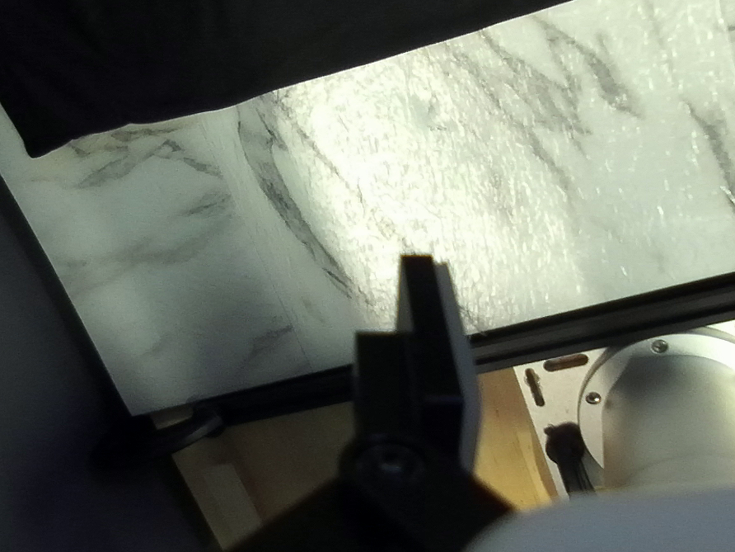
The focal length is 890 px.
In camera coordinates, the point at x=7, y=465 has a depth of 23.2 inches.
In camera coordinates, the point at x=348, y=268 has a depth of 23.3 inches.
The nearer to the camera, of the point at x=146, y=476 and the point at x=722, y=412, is the point at x=722, y=412.
